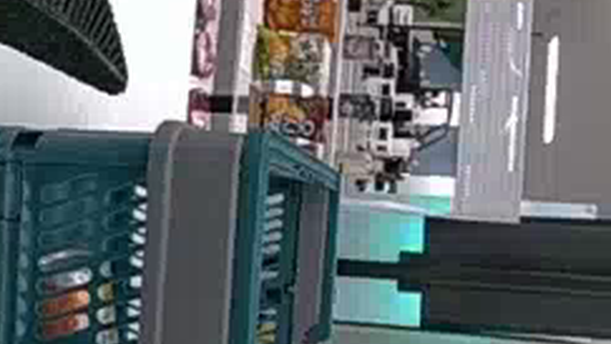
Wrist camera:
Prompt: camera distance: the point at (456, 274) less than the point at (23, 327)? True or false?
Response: false

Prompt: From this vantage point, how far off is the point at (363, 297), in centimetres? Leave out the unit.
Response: 230

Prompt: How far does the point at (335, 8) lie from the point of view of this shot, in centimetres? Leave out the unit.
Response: 168

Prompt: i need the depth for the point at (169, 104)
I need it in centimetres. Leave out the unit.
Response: 74

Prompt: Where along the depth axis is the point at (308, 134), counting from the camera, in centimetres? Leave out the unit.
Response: 166

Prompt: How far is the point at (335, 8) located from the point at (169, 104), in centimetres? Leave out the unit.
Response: 106

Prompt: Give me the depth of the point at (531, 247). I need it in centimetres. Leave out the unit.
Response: 148

